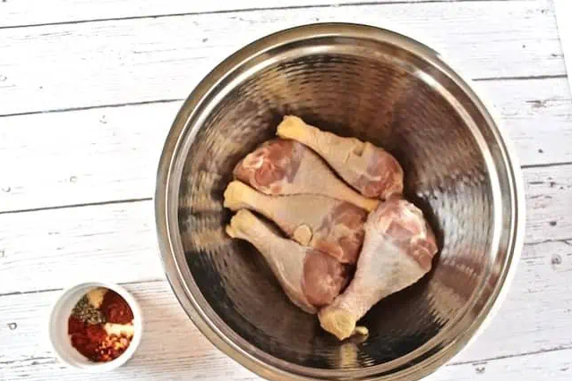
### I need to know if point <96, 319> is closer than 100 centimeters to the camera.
Yep.

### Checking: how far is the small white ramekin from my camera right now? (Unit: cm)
77.3

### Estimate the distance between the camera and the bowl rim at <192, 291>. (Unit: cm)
70.1

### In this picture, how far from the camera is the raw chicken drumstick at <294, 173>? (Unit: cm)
77.4

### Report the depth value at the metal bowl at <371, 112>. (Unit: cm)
78.0

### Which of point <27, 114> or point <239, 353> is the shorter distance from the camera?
point <239, 353>

